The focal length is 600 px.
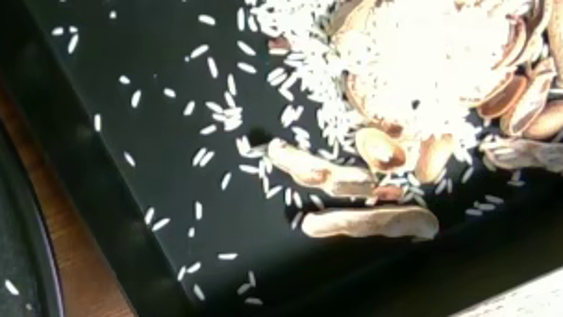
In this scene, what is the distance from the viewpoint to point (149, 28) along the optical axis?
0.691 feet

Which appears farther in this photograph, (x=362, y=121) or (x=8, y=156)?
(x=362, y=121)

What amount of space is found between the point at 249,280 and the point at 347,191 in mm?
49

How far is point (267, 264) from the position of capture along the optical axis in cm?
22.8

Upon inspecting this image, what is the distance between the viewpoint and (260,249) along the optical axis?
22.7 centimetres

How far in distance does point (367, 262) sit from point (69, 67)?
5.13 inches

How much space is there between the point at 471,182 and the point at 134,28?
131 millimetres

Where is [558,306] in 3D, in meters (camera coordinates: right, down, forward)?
(0.102, 0.057, 0.247)

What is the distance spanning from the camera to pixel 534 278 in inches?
7.73

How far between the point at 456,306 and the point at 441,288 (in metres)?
0.015

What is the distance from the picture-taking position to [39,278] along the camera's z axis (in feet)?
0.676

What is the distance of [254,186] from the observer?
0.223 metres

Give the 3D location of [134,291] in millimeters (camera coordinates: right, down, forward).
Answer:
(-48, 44, 190)

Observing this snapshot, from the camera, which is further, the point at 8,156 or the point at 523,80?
the point at 523,80

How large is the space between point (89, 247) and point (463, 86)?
145 millimetres

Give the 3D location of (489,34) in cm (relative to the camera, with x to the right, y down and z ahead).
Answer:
(6.6, -4.0, 21.9)

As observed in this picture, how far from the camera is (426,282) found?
220 millimetres

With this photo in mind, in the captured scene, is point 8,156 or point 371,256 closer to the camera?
point 8,156

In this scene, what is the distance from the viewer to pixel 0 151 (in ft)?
0.655

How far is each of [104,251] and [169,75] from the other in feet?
0.222

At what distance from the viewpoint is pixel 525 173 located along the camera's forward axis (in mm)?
233
